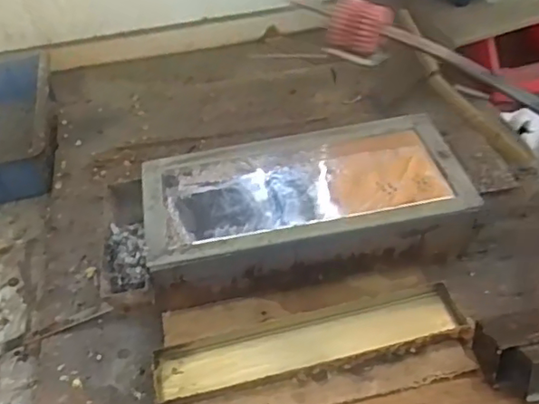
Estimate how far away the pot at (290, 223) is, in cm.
63.3
